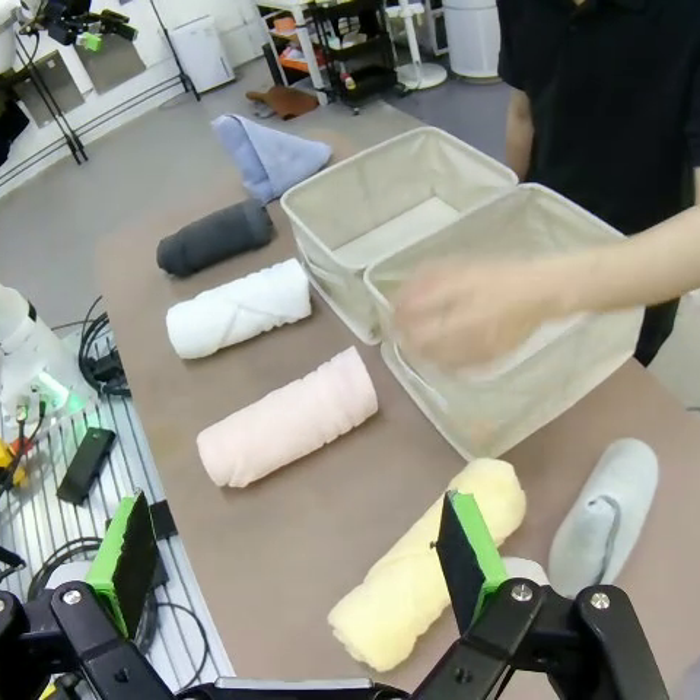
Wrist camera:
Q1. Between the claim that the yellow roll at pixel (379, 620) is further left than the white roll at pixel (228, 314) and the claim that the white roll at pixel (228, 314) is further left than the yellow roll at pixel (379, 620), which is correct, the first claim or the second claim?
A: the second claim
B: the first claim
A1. A

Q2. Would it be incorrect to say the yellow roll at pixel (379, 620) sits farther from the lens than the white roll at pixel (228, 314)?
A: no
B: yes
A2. B

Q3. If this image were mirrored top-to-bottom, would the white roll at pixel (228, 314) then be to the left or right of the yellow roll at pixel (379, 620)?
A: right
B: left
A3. B

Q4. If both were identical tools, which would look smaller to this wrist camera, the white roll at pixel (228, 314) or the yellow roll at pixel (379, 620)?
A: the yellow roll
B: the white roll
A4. B

